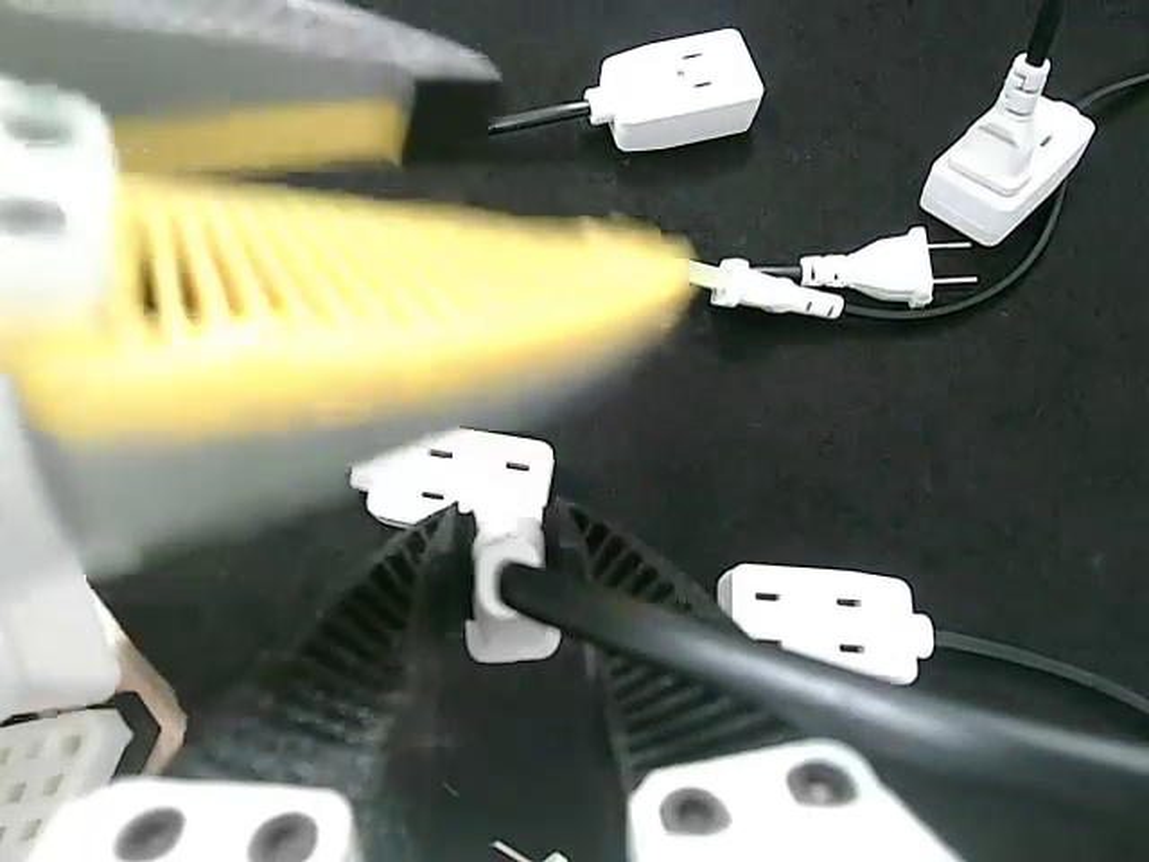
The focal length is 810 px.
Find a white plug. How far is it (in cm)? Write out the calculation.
Location: (684, 90)
Edges: (590, 110), (757, 75)
Size in the image = sqrt((757 - 590)**2 + (110 - 75)**2) = 171 px
Actual size ~ 5.6 cm
Depth = focal length * actual size / size in the image = 810 * 5.6 / 171 = 26.5 cm
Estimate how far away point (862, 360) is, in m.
0.257
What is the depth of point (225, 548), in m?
0.237
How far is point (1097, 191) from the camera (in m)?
0.277
